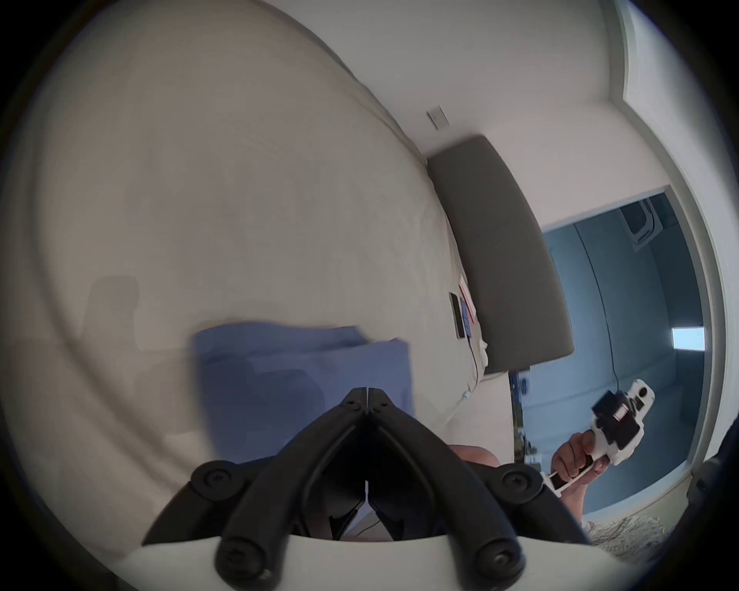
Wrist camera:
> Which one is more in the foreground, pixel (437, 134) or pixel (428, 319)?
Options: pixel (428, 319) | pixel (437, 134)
pixel (428, 319)
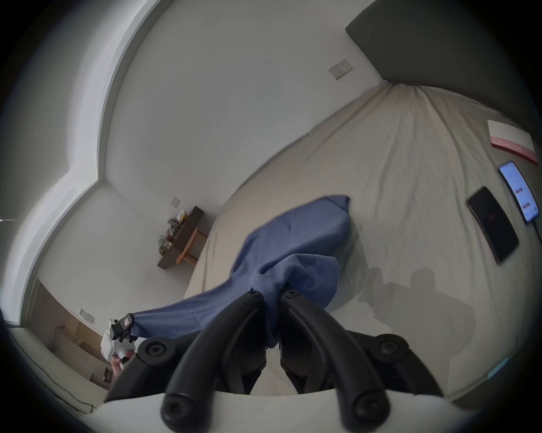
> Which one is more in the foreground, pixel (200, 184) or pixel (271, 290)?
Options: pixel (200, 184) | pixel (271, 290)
pixel (271, 290)
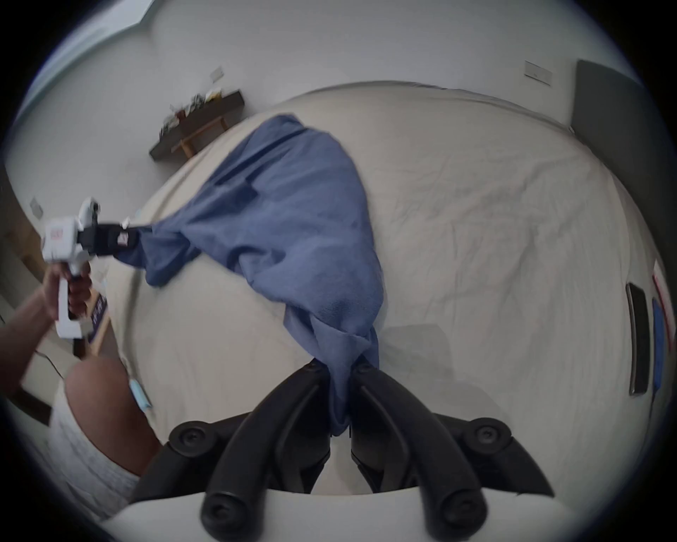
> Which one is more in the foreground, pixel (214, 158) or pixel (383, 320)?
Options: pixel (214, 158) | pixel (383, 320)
pixel (383, 320)
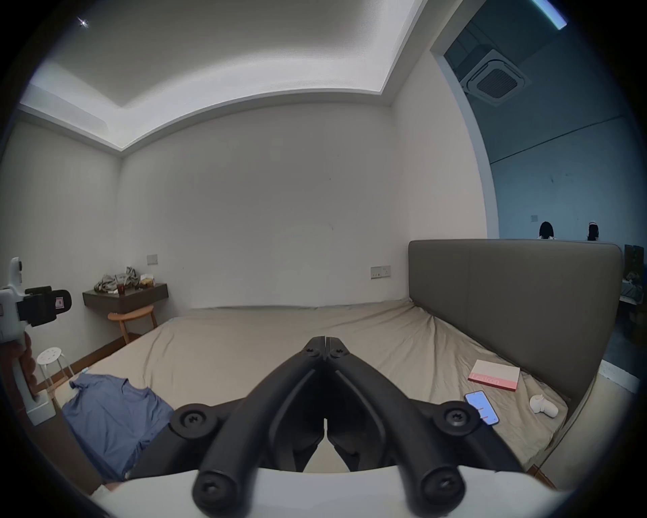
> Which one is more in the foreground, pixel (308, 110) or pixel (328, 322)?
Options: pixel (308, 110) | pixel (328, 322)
pixel (328, 322)
